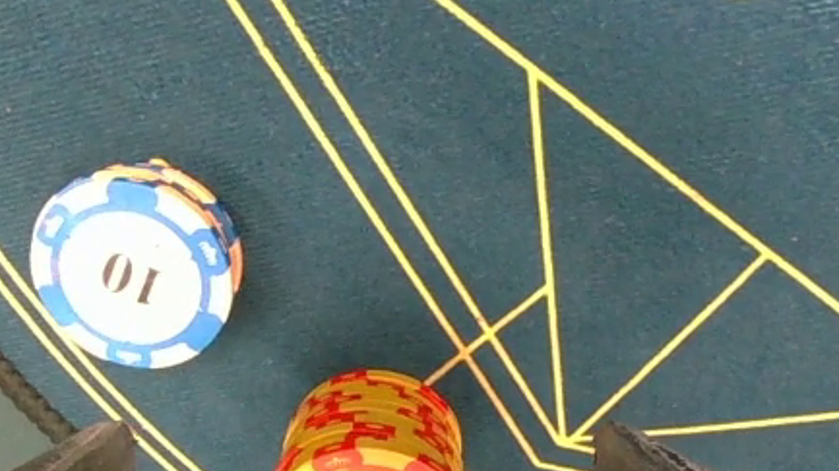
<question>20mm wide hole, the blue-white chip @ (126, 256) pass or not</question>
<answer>No.</answer>
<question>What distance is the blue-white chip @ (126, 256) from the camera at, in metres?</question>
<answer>Around 0.162m.</answer>
